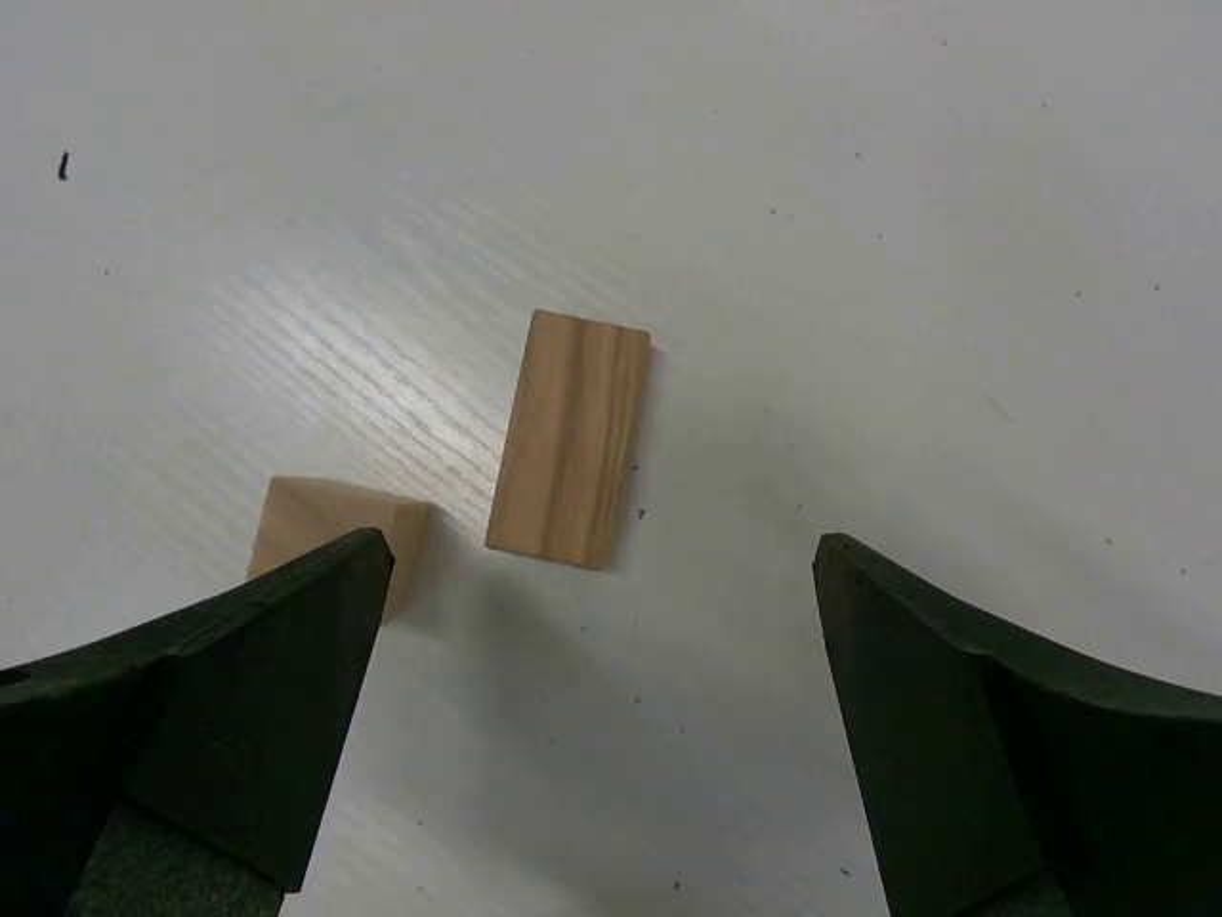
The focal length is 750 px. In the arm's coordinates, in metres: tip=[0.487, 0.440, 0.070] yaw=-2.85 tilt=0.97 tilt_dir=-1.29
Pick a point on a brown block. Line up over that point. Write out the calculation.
Brown block: at (583, 367)
Where the gripper would land: (602, 546)
Offset right in the image ≈ -0.004 m
Offset up in the image ≈ 0.042 m
Image right, in the arm's axes = (cos(yaw), sin(yaw)) = (cos(-2.85), sin(-2.85)) = (-0.958, -0.287)
Image up, in the arm's axes = (-sin(yaw), cos(yaw)) = (0.287, -0.958)
Move = offset right * image right + offset up * image up = -0.004 * (-0.958, -0.287) + 0.042 * (0.287, -0.958) = (0.016, -0.039) m
Target = tip + move = (0.487, 0.440) + (0.016, -0.039) = (0.503, 0.401) m
Length of the move = sqrt(0.016^2 + (-0.039)^2) = 0.042 m
Lined up to begin with (within 0.02 m)? 0.042 >= 0.02, so no
